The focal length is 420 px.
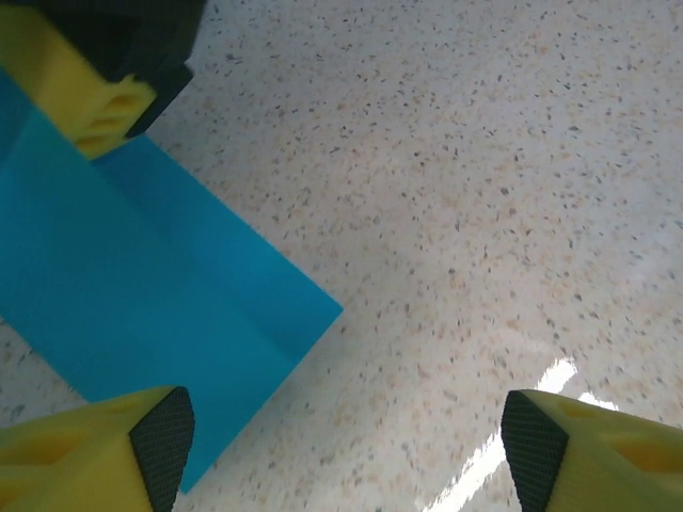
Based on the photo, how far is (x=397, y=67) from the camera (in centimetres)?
20.3

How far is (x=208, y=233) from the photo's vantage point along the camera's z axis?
0.586ft

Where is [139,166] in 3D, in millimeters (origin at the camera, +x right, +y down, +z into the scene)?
(-89, -39, 183)

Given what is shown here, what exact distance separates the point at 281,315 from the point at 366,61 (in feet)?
0.423

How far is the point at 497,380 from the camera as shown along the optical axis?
17.6 centimetres

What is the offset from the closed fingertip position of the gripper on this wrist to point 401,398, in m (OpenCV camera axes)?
(0.024, 0.025, 0.079)

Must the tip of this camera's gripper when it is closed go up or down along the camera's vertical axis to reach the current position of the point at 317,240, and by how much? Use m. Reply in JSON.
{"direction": "up", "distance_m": 0.041}

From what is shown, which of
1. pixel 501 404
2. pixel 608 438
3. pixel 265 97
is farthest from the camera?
pixel 265 97

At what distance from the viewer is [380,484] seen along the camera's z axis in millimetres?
165

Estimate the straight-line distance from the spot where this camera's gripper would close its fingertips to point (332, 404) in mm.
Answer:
81

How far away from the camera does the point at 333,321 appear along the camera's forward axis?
17.5cm

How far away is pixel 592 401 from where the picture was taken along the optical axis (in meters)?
0.177

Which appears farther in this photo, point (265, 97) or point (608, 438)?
point (265, 97)

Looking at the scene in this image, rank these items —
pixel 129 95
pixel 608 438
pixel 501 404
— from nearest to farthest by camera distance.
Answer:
pixel 608 438 → pixel 129 95 → pixel 501 404

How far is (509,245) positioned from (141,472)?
6.54 inches

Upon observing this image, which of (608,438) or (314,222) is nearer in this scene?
(608,438)

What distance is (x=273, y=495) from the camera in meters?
0.161

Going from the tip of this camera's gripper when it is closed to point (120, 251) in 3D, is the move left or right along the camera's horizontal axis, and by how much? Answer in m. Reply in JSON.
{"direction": "left", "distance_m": 0.067}

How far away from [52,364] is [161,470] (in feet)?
0.358

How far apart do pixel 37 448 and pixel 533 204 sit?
19.6cm

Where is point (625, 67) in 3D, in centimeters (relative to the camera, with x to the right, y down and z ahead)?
(14.7, -9.7, 21.2)

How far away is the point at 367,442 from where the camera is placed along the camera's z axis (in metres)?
0.168

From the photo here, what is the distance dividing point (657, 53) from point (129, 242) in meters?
0.266

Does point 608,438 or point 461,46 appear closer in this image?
point 608,438

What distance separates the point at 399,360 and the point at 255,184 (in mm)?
99

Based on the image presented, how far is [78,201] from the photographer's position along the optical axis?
0.120 meters

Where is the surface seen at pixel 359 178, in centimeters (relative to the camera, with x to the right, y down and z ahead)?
(0.8, -3.5, 19.0)
